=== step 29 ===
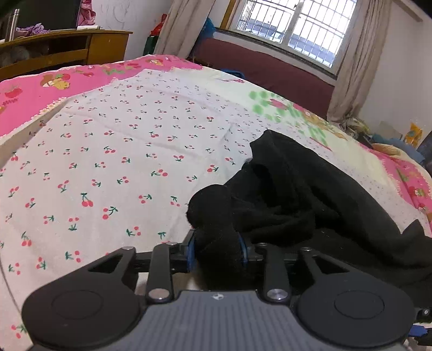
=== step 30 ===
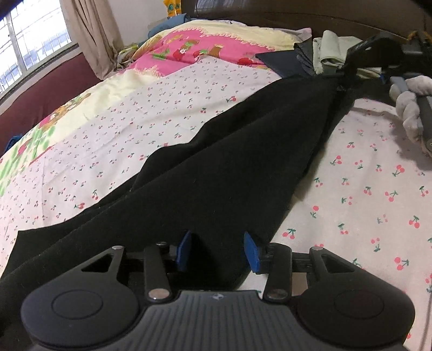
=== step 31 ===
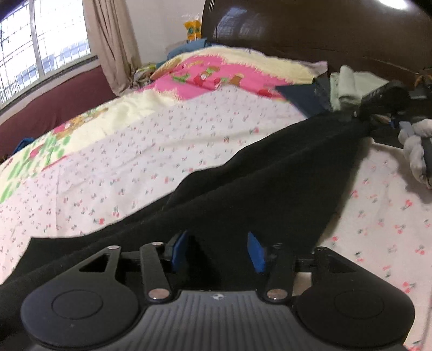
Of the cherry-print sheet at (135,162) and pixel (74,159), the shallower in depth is the cherry-print sheet at (135,162).
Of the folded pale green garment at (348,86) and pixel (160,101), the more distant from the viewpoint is pixel (160,101).
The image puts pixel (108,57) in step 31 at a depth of 57.2 in.
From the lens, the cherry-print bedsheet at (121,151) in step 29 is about 9.0 in away.
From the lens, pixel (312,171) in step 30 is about 8.5 in away.
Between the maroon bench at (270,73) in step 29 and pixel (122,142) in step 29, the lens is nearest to pixel (122,142) in step 29.
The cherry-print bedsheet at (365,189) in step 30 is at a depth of 7.0 in.
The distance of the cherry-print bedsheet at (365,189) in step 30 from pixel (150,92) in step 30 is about 21.2 in.
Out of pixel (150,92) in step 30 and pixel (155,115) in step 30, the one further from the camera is pixel (150,92) in step 30.
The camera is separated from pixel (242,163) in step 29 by 11.3 in.
